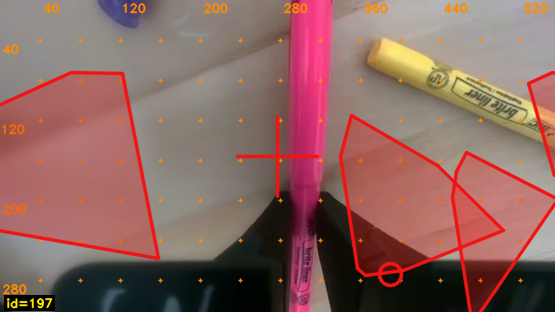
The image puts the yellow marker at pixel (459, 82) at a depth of 8.5 cm.
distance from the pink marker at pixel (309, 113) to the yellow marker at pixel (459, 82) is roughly 4.7 cm
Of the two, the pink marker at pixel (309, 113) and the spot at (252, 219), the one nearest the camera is the pink marker at pixel (309, 113).
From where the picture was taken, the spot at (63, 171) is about 10.1 cm away.
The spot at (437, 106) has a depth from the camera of 9.4 cm.
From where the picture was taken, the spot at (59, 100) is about 9.1 cm away.
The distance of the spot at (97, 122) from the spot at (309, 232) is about 8.2 cm.
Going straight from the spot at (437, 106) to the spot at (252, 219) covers 7.8 cm.
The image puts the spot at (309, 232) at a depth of 10.0 cm.
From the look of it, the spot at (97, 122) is 9.5 cm from the camera.
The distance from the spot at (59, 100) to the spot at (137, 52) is 3.2 cm.
